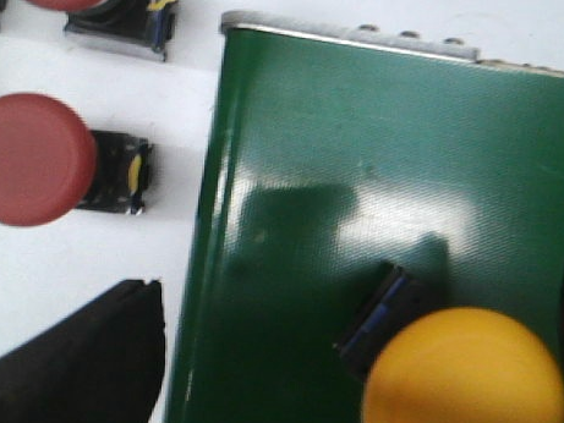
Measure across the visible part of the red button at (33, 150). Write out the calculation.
Physical size ≈ 3.7 cm
Edge pixels: (33, 94), (33, 224)
Apparent size = 224 - 94 = 130 px
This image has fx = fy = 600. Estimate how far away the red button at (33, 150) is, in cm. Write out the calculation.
Depth = focal length × physical size / apparent size = 600 × 3.7 / 130 = 17.1 cm
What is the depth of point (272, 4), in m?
0.257
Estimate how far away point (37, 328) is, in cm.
24.1
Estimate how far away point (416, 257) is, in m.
0.186
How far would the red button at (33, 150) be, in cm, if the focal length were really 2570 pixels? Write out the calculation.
Depth = focal length × physical size / apparent size = 2570 × 3.7 / 130 = 73.1 cm
